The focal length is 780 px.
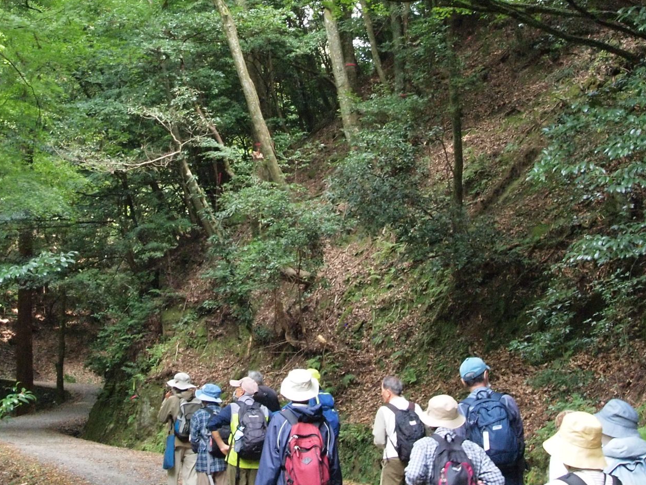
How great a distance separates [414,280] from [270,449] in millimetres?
8171

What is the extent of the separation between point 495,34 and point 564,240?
1012 centimetres

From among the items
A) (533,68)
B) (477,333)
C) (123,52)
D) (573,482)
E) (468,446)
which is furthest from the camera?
(533,68)

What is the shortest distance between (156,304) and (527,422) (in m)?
11.7

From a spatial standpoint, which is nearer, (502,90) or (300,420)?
(300,420)

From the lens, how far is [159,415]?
31.1 feet

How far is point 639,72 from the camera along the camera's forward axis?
687cm

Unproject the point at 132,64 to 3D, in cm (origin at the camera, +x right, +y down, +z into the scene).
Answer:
(-439, -409, 1727)

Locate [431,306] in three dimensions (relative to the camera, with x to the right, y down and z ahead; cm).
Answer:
(172, 99, 1283)

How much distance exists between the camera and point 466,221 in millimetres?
11693

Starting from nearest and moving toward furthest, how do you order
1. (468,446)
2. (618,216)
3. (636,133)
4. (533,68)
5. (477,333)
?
(468,446) < (636,133) < (618,216) < (477,333) < (533,68)

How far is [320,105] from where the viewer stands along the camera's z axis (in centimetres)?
2591

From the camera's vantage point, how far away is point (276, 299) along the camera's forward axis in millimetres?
15334

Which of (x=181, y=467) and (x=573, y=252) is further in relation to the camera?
(x=181, y=467)

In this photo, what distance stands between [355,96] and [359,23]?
210 cm

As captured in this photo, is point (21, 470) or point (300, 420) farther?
point (21, 470)

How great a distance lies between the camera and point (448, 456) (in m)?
5.06

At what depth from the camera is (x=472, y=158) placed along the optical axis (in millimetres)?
15226

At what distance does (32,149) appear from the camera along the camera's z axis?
13.9 m

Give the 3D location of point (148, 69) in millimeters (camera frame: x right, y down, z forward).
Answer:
(-4223, -4175, 18249)

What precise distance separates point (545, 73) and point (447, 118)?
7.51ft

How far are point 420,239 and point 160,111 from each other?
760 centimetres

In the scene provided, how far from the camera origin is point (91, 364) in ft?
64.6
